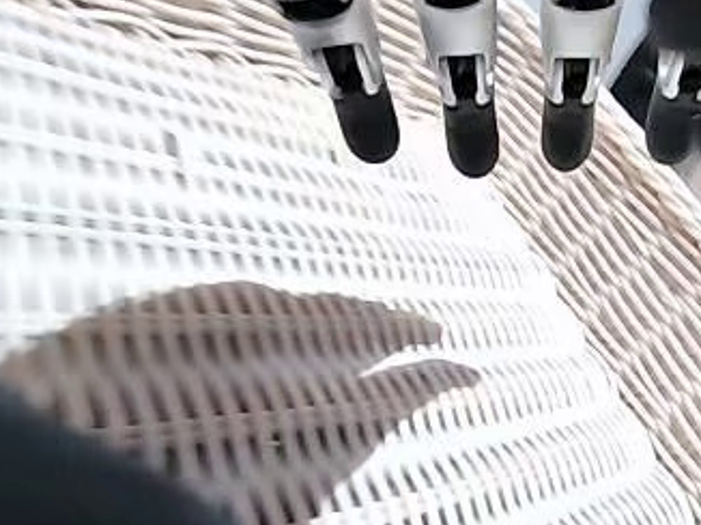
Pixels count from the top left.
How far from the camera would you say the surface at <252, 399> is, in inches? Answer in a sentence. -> From the viewpoint of this photo, the surface at <252, 399> is 6.0 in away.
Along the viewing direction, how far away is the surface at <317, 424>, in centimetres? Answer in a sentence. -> In this image, the depth of the surface at <317, 424> is roughly 15.7 cm.
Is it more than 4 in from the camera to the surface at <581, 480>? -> yes
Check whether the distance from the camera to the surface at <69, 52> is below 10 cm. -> no
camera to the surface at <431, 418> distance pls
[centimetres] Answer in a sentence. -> The distance from the camera to the surface at <431, 418> is 17.7 cm.
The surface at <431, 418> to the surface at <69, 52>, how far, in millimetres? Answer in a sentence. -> Taking depth into account, the surface at <431, 418> and the surface at <69, 52> are 138 mm apart.
